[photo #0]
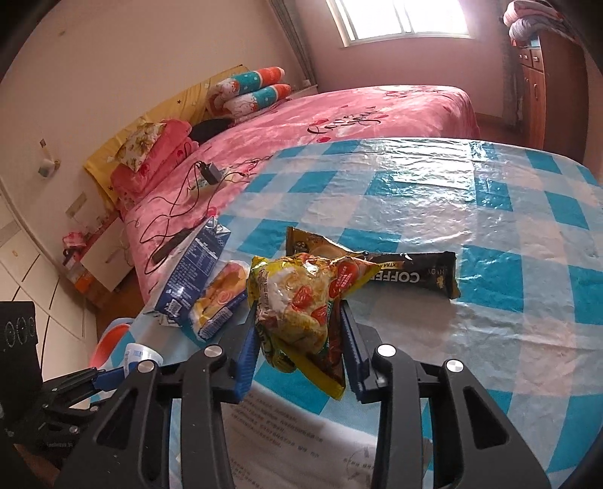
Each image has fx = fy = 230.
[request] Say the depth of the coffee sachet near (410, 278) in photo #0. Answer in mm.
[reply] 148 millimetres
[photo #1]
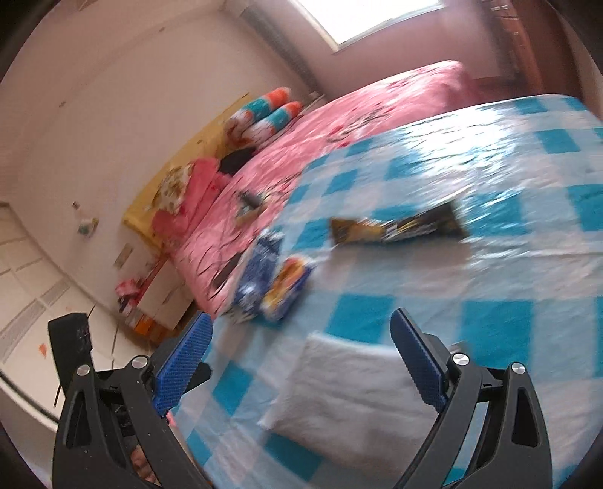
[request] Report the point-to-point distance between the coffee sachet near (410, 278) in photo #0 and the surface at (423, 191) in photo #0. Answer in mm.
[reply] 128 millimetres
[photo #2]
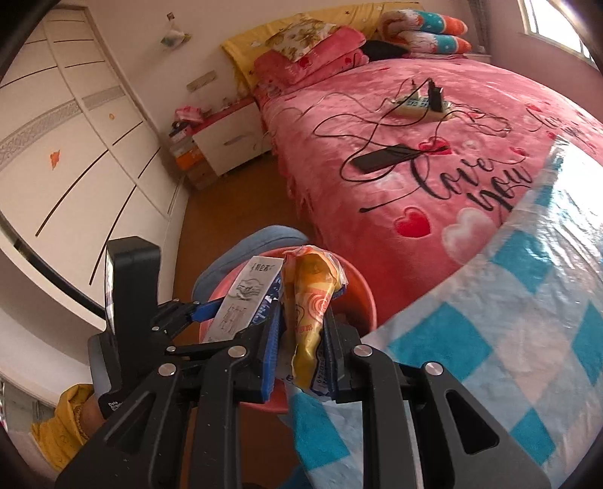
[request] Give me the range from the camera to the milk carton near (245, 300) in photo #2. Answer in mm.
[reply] 207 millimetres
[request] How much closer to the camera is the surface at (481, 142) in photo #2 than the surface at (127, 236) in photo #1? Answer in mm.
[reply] 1371 millimetres
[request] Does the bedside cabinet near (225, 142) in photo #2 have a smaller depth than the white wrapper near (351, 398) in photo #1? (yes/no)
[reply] no
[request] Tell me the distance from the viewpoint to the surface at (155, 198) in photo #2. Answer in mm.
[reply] 1319 millimetres
